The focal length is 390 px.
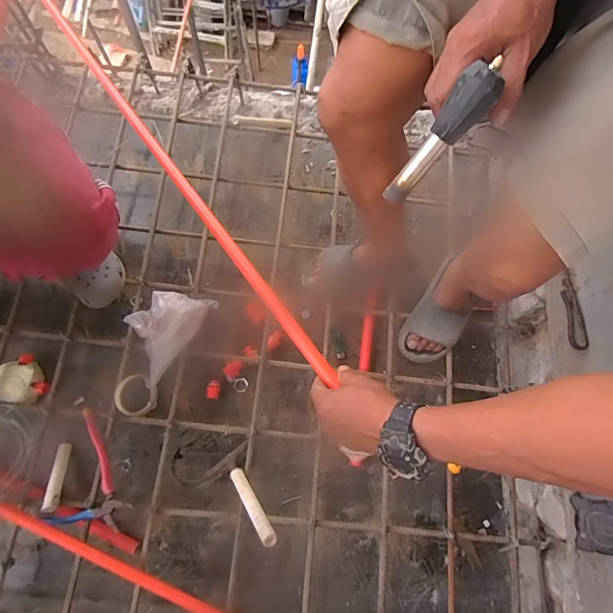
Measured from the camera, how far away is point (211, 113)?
117.4cm

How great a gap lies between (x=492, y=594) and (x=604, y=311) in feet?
2.095

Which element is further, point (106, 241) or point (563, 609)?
point (563, 609)

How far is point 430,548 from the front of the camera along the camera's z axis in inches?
34.03

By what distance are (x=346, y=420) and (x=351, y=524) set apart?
21.23 inches

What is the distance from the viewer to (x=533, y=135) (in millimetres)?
391

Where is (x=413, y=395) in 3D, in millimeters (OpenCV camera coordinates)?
(257, 214, 945)

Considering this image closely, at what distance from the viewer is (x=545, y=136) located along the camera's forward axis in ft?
1.261

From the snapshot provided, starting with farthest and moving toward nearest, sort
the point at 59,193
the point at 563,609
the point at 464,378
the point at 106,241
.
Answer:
the point at 464,378 > the point at 563,609 > the point at 106,241 > the point at 59,193

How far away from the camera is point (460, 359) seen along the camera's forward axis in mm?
1022

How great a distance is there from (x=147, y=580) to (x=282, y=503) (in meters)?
0.288

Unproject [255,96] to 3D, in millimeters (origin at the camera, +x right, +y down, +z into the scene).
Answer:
(-158, -646, 1214)

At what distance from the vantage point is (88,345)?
90.8 cm

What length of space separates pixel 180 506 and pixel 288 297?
520 millimetres

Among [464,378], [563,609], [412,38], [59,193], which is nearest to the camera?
[412,38]

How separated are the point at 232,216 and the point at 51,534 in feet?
2.595

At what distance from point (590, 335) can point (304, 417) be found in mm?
620

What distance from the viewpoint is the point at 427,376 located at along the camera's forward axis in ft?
3.181

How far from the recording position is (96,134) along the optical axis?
105.5 cm

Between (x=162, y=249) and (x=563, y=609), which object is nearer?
(x=563, y=609)

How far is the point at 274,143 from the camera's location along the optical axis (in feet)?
3.695

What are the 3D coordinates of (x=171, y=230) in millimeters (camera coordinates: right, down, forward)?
(-335, -187, 974)

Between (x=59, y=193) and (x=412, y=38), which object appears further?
(x=59, y=193)
